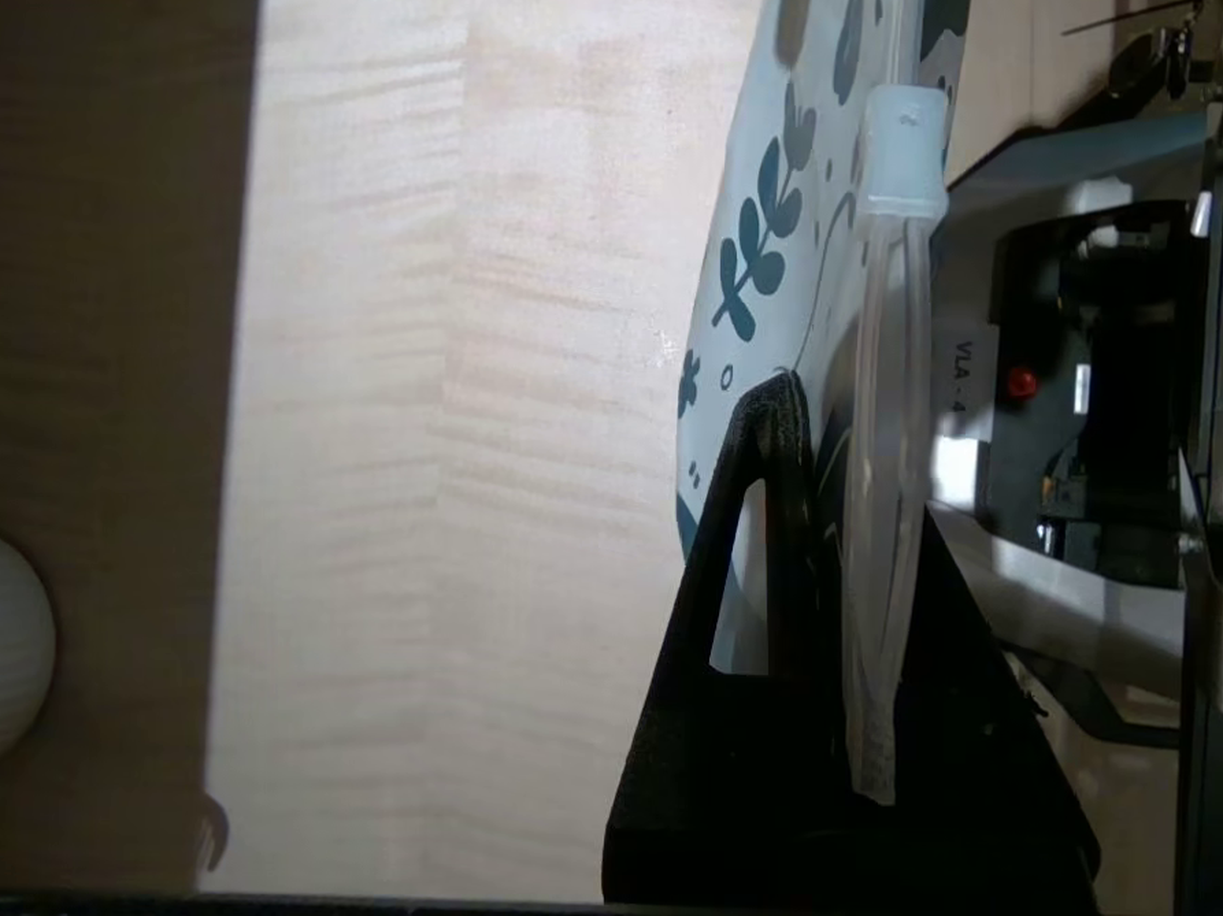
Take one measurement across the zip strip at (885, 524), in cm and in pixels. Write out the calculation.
Actual size ≈ 5.8 cm
Edge pixels: (871, 798), (909, 86)
Apparent size = √((909 − 871)² + (798 − 86)²) = 713 px
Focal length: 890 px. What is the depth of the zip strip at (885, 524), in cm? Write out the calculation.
Depth = focal length × actual size ÷ apparent size = 890 × 5.8 ÷ 713 = 7.2 cm
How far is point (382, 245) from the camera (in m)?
0.305
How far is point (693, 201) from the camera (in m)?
0.289
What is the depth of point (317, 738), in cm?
29.9
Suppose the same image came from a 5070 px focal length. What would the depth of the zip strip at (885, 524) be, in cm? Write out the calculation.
Depth = focal length × actual size ÷ apparent size = 5070 × 5.8 ÷ 713 = 41.2 cm
